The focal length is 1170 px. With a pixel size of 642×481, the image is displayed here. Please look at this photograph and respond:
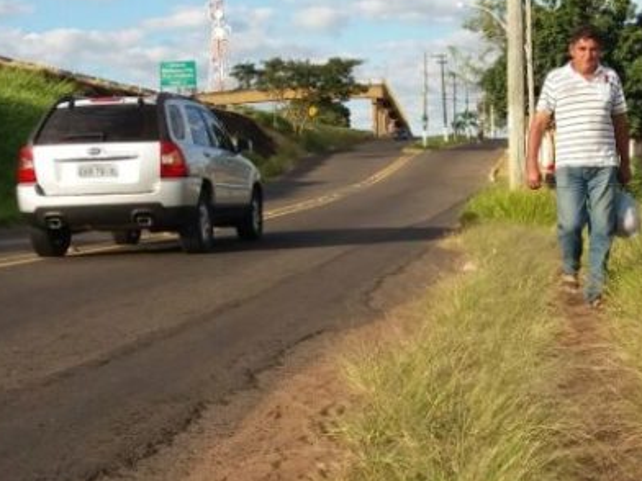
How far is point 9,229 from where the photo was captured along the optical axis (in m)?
19.9

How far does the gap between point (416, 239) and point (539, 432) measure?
466 inches

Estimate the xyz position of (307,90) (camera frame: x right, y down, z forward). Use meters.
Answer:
(-0.90, -9.99, 77.68)

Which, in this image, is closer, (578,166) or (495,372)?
(495,372)

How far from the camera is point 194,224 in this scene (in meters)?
13.0

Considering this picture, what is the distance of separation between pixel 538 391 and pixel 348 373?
125 cm

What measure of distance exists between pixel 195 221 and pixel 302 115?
6296 centimetres

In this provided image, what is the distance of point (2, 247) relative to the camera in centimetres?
1492

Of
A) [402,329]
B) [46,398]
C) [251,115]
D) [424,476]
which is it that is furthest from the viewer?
[251,115]

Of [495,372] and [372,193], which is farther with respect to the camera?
[372,193]

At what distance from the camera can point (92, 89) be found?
3939cm

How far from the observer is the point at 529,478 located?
336cm

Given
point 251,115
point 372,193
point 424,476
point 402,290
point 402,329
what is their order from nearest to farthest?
point 424,476 → point 402,329 → point 402,290 → point 372,193 → point 251,115

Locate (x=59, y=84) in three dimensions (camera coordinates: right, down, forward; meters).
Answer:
(-8.17, -4.91, 36.91)

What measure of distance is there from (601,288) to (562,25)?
4365 centimetres

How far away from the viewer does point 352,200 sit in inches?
1168

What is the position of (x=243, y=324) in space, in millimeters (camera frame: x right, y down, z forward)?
(-524, 571, 7930)

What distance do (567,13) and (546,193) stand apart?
33613mm

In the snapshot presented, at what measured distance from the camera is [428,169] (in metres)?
47.8

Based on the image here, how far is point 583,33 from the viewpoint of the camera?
783 centimetres

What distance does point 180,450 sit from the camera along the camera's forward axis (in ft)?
15.5

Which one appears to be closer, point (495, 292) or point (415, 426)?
point (415, 426)

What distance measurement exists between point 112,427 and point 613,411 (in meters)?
2.10
